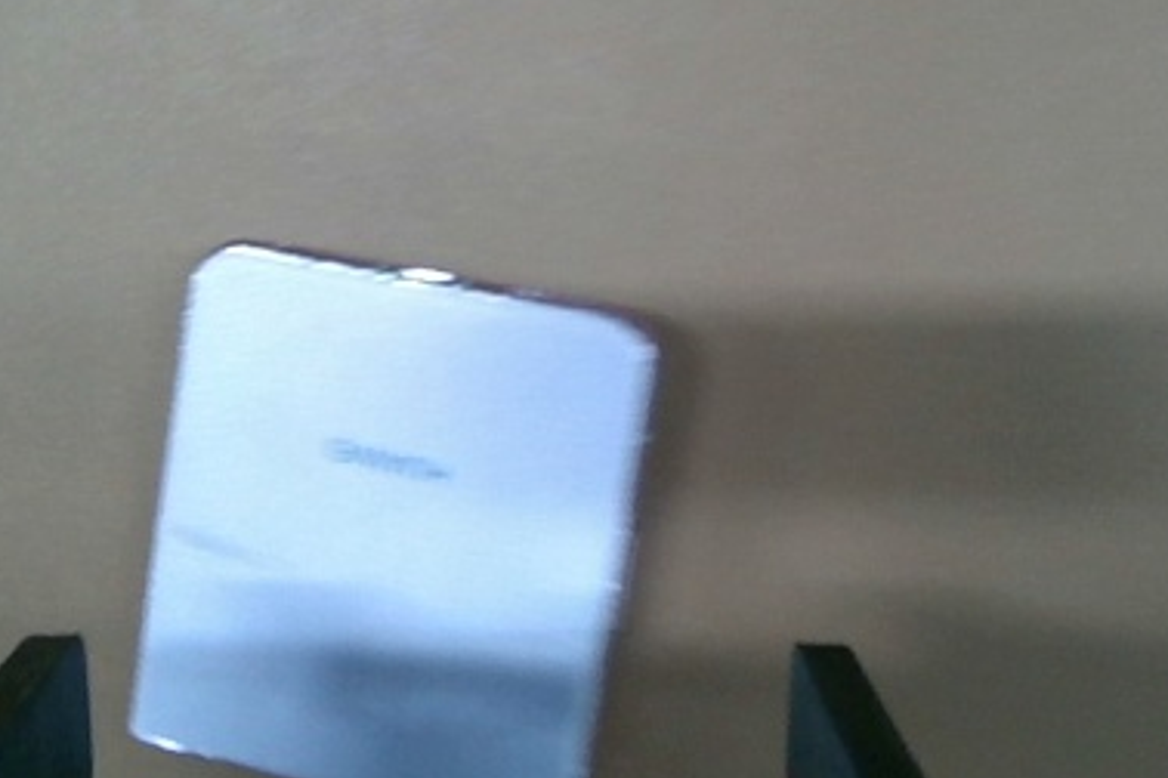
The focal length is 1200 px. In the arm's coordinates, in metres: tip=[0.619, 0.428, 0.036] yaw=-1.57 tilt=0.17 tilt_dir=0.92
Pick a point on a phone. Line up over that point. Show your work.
Phone: pixel (393, 544)
Spot straight below the gripper: (480, 616)
Gap right in the image: about -0.014 m
Gap up in the image: about 0.011 m
Image right, in the arm's axes = (cos(yaw), sin(yaw)) = (cos(-1.57), sin(-1.57)) = (0.001, -1.000)
Image up, in the arm's axes = (-sin(yaw), cos(yaw)) = (1.000, 0.001)
Move = gap right * image right + gap up * image up = -0.014 * (0.001, -1.000) + 0.011 * (1.000, 0.001) = (0.011, 0.014) m
Goal = tip + move = (0.619, 0.428) + (0.011, 0.014) = (0.630, 0.442) m
Distance to move = sqrt(0.011^2 + 0.014^2) = 0.018 m
Lined up to begin with (within 0.02 m)? 0.018 < 0.02, so yes
